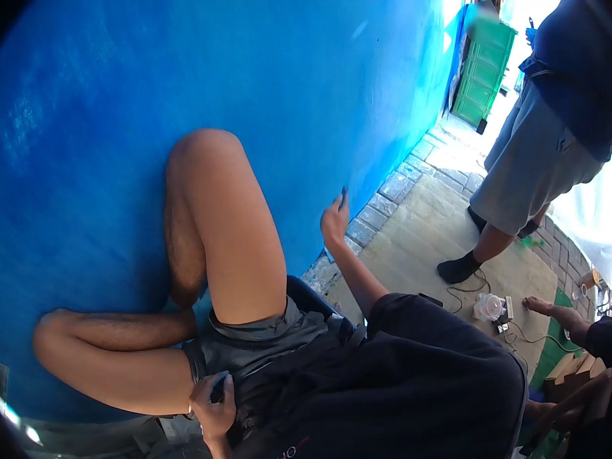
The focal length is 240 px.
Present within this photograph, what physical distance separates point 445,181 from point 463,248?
47.2cm

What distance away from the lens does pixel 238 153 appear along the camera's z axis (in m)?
0.293

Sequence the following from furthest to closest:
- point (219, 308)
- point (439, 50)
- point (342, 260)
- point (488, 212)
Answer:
point (439, 50) → point (488, 212) → point (342, 260) → point (219, 308)

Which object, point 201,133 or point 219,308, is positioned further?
point 219,308

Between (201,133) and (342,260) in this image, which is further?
(342,260)

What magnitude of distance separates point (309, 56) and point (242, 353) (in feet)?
1.940

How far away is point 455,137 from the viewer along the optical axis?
1.626m

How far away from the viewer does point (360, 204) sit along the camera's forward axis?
3.782 feet

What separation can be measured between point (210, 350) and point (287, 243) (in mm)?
469

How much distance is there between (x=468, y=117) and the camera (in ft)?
5.437

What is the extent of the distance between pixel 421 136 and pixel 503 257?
0.995 metres

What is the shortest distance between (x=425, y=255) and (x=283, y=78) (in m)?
0.997

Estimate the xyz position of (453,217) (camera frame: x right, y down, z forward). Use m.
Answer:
(0.838, -0.068, 1.145)

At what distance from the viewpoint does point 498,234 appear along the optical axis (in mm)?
726

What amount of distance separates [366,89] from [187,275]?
70.9 centimetres

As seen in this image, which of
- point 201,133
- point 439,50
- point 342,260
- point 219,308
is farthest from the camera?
point 439,50

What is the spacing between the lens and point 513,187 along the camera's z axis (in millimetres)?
515

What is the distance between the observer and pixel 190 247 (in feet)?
1.166

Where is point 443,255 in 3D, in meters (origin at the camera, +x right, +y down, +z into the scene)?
(0.683, 0.126, 1.021)

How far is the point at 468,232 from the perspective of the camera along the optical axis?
106.6 centimetres

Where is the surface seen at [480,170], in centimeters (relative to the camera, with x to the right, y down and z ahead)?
(127.9, -44.1, 133.7)

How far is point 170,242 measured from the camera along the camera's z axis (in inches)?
14.22

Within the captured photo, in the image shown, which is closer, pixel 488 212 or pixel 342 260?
pixel 342 260
